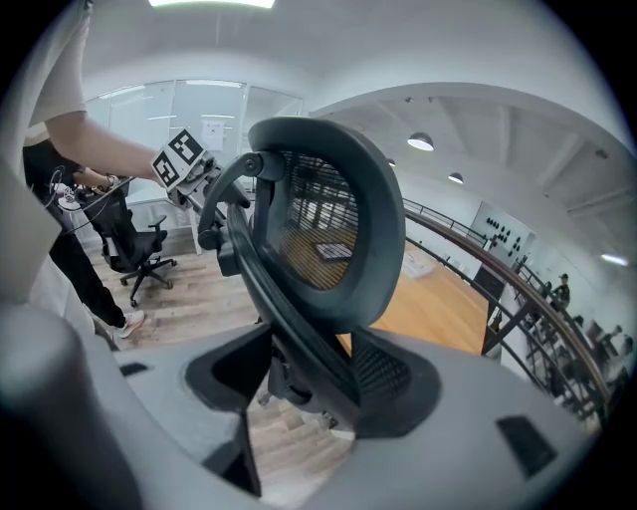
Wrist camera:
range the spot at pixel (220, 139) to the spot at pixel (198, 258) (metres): 1.8
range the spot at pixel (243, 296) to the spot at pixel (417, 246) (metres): 1.7
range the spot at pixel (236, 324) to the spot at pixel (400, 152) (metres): 7.7
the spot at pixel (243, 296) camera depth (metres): 1.4
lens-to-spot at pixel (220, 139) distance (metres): 1.8
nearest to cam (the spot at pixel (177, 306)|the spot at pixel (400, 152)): spot at pixel (177, 306)
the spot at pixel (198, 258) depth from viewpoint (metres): 1.7
